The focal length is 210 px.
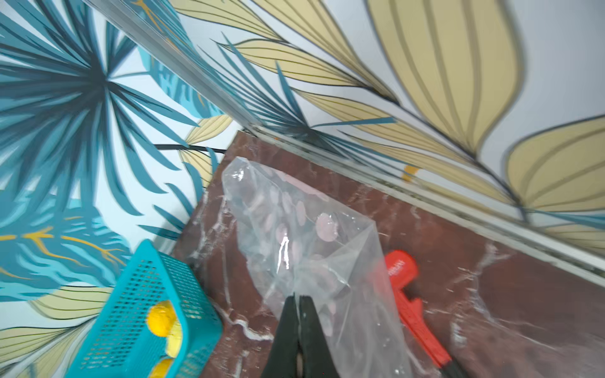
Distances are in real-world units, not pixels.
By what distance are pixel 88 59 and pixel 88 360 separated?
567 millimetres

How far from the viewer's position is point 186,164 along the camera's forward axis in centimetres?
54.2

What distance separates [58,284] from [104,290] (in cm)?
8.7

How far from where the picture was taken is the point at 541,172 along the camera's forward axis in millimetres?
166

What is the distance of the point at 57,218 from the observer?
41.4 centimetres

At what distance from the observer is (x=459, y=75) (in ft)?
0.430

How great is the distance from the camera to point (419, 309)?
0.244 metres

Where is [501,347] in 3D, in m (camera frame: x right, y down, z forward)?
(0.208, 0.154, 0.216)

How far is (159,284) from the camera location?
0.493 meters

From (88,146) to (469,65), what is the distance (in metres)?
0.579

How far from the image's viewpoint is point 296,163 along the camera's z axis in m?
0.436

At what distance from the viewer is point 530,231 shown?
0.238 meters

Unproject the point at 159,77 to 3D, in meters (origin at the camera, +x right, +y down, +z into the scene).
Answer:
(-0.288, -0.213, 0.446)

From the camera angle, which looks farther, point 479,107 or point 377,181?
point 377,181

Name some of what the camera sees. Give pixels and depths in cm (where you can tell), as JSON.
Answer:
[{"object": "red wrench", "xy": [400, 268], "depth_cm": 26.4}, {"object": "dotted bag", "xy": [294, 225]}]

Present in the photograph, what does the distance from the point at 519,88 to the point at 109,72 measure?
567mm

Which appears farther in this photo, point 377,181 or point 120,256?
point 120,256

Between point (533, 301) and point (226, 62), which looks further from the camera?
point (226, 62)
